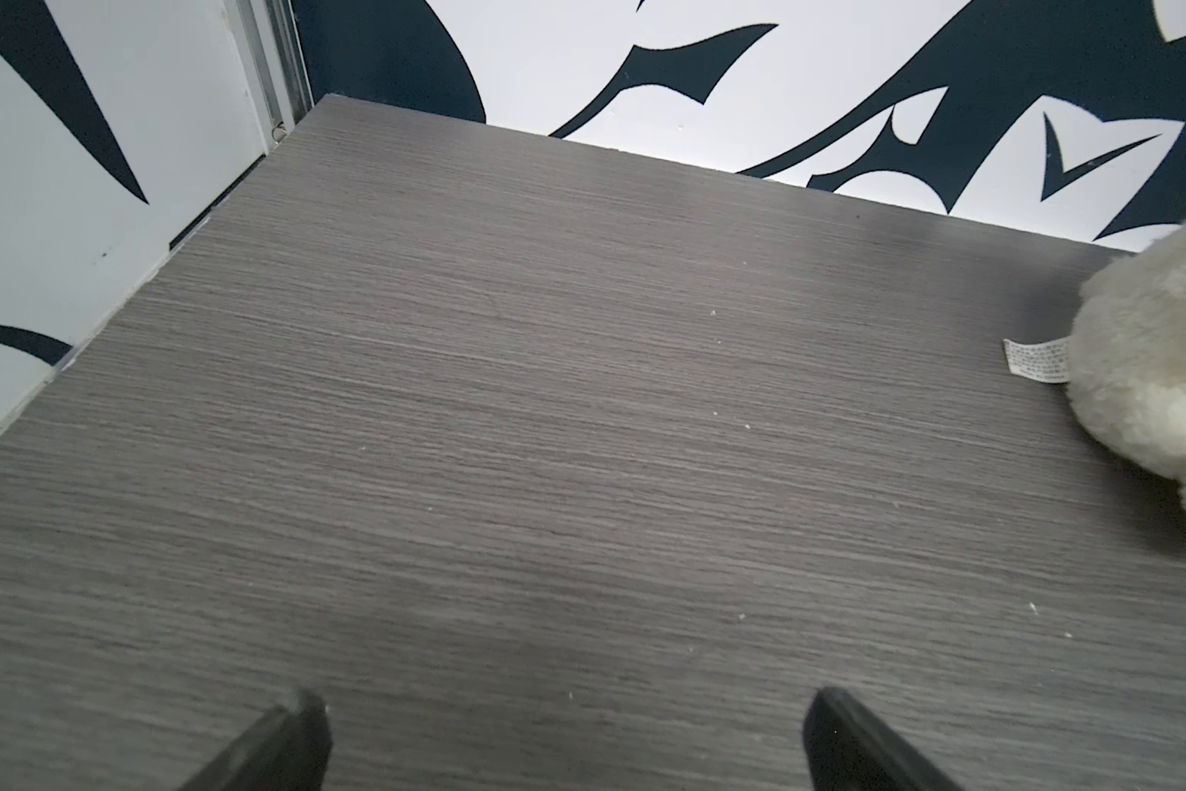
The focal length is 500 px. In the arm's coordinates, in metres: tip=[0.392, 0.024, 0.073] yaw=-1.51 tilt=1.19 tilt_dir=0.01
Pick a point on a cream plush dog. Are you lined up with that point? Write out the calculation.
Cream plush dog: at (1131, 380)
Where the gripper would land, going straight down: (533, 774)
Gap right in the picture: about 0.260 m
Gap up in the picture: about 0.138 m
Picture right, in the arm's axes = (cos(yaw), sin(yaw)) = (cos(-1.51), sin(-1.51)) = (0.061, -0.998)
Picture up, in the arm's axes = (-sin(yaw), cos(yaw)) = (0.998, 0.061)
Move = gap right * picture right + gap up * picture up = 0.260 * (0.061, -0.998) + 0.138 * (0.998, 0.061) = (0.154, -0.251) m
Goal = tip + move = (0.392, 0.024) + (0.154, -0.251) = (0.546, -0.227) m
Length of the move = sqrt(0.154^2 + (-0.251)^2) = 0.294 m
Lined up (within 0.02 m)? 0.294 >= 0.02, so no
